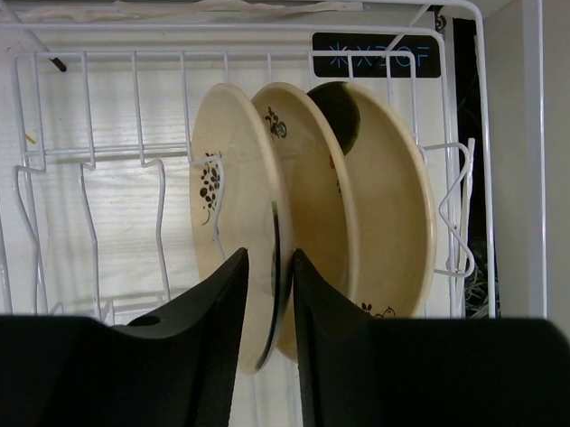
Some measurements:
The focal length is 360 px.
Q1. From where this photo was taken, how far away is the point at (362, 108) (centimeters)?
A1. 17.5

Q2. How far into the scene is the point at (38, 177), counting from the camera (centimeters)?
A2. 24.8

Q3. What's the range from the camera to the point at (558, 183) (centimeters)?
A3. 28.1

